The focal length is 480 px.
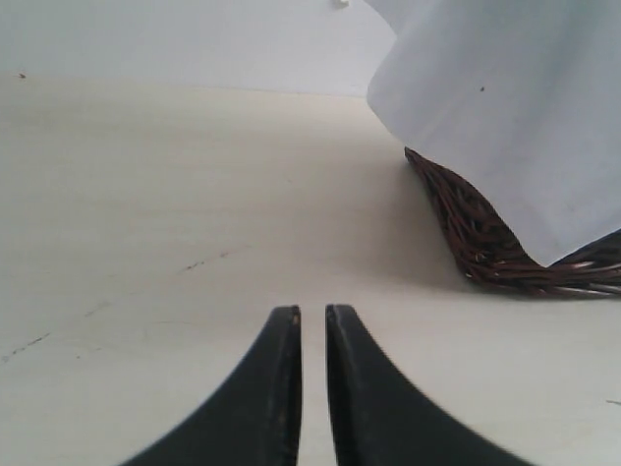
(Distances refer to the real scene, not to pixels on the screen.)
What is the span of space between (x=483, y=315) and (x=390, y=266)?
7.6cm

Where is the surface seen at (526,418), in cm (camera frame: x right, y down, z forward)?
(12.2, 10.4, 28.2)

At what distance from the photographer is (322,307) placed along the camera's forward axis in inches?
13.42

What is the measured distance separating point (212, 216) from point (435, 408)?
0.36 meters

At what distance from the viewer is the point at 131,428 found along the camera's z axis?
259 millimetres

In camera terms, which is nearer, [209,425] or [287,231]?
[209,425]

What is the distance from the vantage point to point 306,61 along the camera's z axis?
2.168ft

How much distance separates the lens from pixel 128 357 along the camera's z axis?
0.965 feet

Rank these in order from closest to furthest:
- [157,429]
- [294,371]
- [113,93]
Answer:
[294,371]
[157,429]
[113,93]

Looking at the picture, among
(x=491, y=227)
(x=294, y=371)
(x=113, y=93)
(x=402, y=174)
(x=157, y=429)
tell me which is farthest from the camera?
(x=113, y=93)

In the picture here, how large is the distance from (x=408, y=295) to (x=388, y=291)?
1.4cm

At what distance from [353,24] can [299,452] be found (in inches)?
21.62

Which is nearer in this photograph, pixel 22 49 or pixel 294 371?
pixel 294 371

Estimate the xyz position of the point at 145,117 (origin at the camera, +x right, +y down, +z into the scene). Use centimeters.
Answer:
(-19.3, -13.5, 56.3)

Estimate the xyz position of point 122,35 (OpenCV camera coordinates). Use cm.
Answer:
(-24.3, -25.5, 61.9)

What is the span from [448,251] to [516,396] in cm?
14.3

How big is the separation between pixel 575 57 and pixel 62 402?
1.103 feet

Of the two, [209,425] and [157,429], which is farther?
[157,429]

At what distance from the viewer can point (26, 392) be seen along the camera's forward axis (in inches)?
10.59

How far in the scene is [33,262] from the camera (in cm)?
35.1

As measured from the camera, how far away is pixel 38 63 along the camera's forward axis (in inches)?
24.79

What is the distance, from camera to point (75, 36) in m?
0.61

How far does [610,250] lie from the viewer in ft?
1.25
